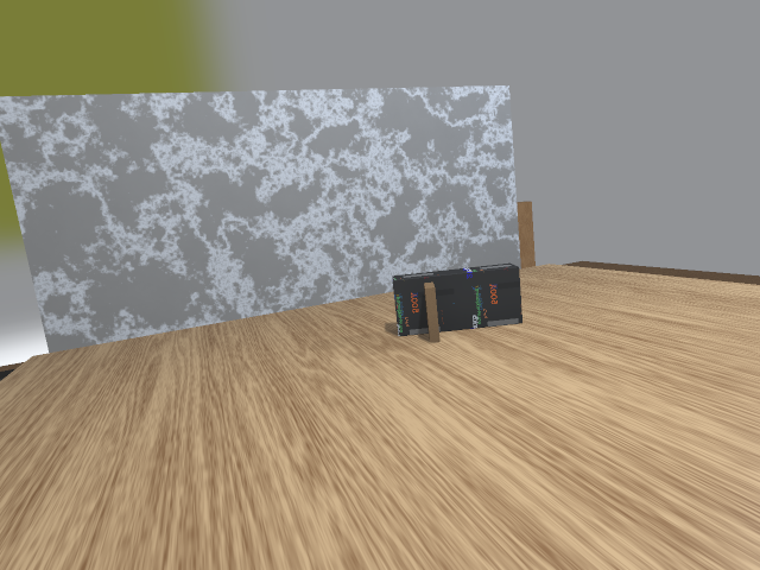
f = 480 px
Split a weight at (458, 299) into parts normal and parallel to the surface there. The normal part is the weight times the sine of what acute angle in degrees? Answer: approximately 0°
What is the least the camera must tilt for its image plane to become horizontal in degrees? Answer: approximately 81°
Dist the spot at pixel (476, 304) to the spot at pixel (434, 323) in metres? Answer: approximately 0.081 meters
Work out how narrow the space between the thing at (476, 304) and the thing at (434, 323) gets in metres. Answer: approximately 0.008 meters
